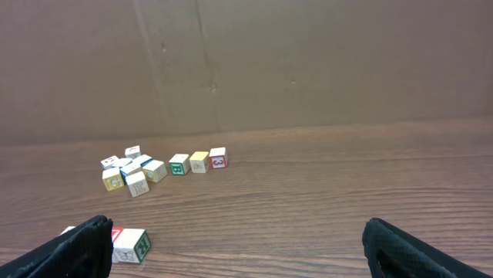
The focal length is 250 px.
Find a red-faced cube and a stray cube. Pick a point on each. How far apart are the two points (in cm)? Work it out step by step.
Red-faced cube: at (218, 154), depth ~ 48.2 cm
Stray cube: at (155, 169), depth ~ 46.7 cm
Offset across the image ~ 12.0 cm
Depth offset = 48.2 - 46.7 = 1.5 cm
Total distance = sqrt(offset across the image**2 + depth offset**2) = sqrt(12.0**2 + 1.5**2) = 12.1 cm
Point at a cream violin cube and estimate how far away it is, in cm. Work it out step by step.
Position in the image: (135, 180)
Edges: (133, 173), (141, 194)
Apparent span = sqrt((141 - 133)**2 + (194 - 173)**2) = 22 px
Real span ~ 3.9 cm
Distance = focal length * real span / apparent span = 250 * 3.9 / 22 = 44.3 cm
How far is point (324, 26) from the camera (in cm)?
51.5
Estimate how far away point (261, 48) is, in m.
0.551
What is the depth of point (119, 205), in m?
0.426
